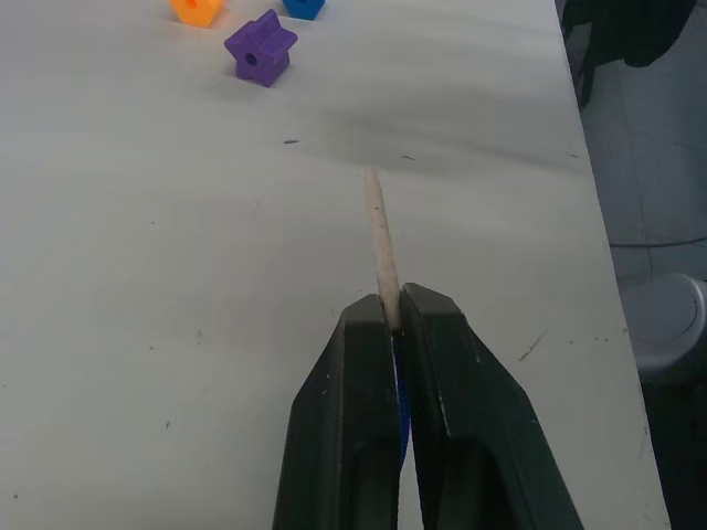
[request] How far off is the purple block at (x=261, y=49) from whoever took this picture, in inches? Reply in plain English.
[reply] Relative to the camera, the purple block at (x=261, y=49) sits at a depth of 9.5in.
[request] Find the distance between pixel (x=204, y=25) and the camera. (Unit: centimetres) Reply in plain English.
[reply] Relative to the camera, pixel (x=204, y=25) sits at a depth of 28.6cm.
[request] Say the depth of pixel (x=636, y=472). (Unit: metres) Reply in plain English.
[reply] In camera coordinates, pixel (x=636, y=472) has a depth of 0.149m.
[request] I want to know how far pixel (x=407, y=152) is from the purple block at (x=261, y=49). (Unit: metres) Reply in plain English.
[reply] The straight-line distance between pixel (x=407, y=152) and the purple block at (x=261, y=49) is 0.100m.
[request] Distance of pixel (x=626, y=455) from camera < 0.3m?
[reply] Yes
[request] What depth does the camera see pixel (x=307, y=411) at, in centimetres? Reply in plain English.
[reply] The estimated depth of pixel (x=307, y=411) from the camera is 6.5cm.
